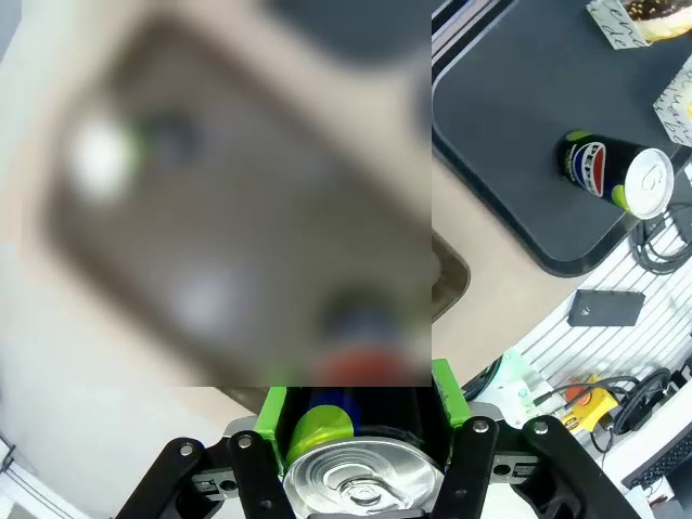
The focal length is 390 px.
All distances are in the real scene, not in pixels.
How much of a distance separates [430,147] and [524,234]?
0.411ft

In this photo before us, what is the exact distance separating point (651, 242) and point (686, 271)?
149 millimetres

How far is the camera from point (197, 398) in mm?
452

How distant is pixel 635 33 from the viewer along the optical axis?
0.228 meters

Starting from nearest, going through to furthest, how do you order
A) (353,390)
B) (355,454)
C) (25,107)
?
(355,454), (353,390), (25,107)

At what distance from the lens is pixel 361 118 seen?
0.321 meters

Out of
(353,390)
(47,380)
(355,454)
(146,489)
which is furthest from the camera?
(47,380)

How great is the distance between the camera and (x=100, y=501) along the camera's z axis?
0.625 m

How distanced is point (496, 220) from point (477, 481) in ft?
1.007

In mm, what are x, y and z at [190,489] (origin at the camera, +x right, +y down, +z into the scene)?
(-43, 64, 90)

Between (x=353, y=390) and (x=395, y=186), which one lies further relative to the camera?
(x=395, y=186)

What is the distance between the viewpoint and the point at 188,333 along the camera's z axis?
410mm

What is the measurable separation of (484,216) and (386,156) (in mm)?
108

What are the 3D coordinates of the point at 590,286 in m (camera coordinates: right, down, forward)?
(0.393, 0.042, 0.546)

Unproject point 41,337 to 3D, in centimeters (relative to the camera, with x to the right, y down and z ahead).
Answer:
(-43.3, 10.9, 43.2)

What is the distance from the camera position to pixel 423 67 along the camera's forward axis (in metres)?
0.302

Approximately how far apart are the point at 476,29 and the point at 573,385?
559 mm

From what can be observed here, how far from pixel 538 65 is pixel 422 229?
0.190 metres

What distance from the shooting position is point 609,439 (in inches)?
22.21

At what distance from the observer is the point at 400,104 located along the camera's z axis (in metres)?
0.316

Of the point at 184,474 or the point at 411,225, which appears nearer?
the point at 184,474

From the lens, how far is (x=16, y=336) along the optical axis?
43.7cm

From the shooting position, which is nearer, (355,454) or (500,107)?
(355,454)
